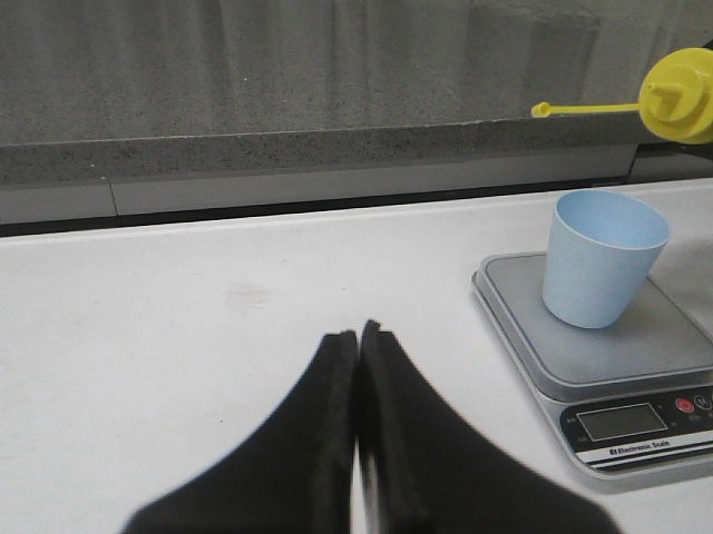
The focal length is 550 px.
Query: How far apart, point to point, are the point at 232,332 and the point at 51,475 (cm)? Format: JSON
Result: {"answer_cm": 15}
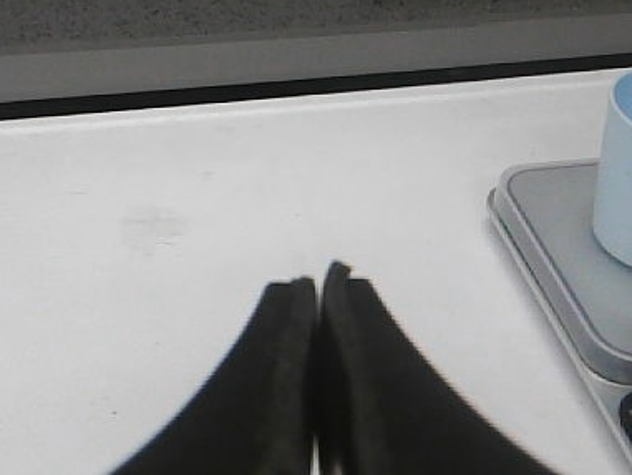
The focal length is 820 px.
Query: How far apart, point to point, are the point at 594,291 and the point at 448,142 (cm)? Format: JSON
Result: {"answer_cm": 18}
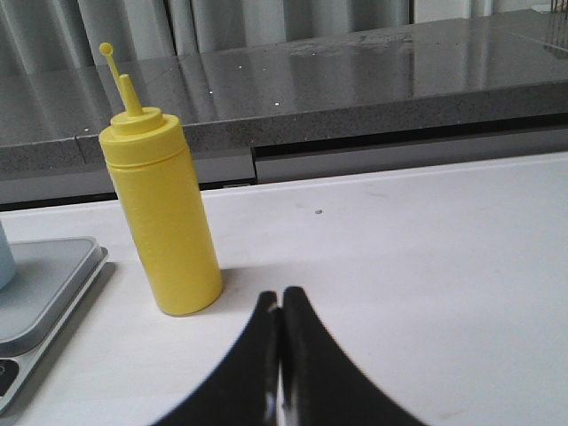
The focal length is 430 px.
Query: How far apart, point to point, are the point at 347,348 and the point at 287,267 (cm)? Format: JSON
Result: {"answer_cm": 12}
